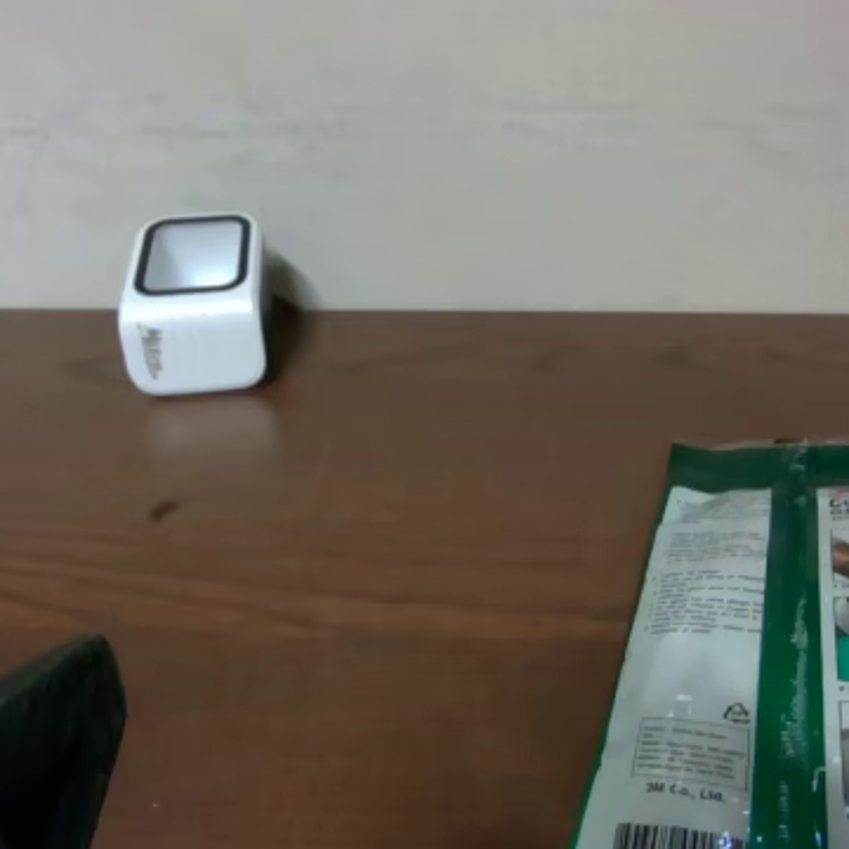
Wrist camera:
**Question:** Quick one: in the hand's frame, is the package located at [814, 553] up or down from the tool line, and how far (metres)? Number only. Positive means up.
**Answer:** -0.103

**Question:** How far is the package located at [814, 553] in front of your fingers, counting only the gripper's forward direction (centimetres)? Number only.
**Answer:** 18.4

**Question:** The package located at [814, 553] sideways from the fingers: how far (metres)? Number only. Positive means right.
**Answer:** 0.126

